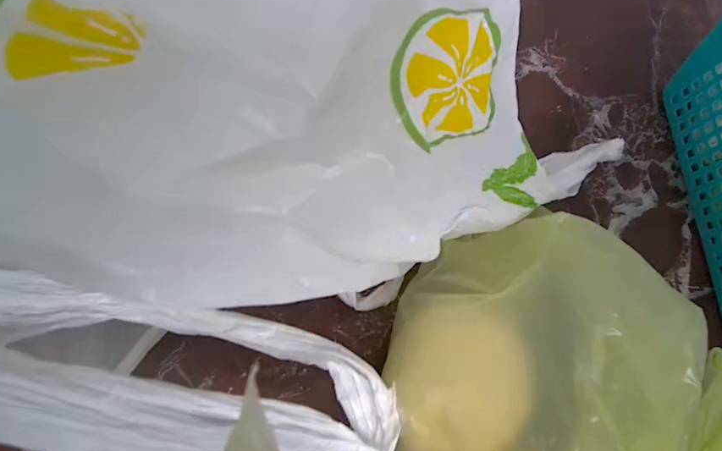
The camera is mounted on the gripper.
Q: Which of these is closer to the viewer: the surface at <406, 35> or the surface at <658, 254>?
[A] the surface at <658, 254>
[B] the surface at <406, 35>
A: [B] the surface at <406, 35>
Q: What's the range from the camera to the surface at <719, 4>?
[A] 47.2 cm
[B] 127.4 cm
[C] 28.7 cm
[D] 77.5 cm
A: [A] 47.2 cm
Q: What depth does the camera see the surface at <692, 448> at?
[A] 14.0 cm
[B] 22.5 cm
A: [B] 22.5 cm
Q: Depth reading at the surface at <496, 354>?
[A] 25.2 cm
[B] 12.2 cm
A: [A] 25.2 cm
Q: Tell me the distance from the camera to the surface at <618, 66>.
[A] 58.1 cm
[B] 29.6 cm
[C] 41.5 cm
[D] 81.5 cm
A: [C] 41.5 cm
